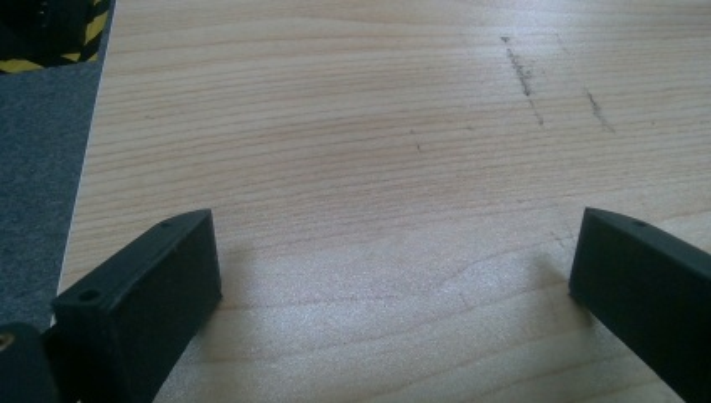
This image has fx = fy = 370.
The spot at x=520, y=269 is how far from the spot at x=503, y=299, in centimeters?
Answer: 1 centimeter.
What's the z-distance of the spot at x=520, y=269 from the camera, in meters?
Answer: 0.10 meters.
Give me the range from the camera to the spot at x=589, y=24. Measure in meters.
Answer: 0.14 meters.
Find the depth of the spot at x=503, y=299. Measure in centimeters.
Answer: 10 centimeters.
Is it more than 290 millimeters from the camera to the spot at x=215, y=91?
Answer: No.
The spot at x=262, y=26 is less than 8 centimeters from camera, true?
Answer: No.
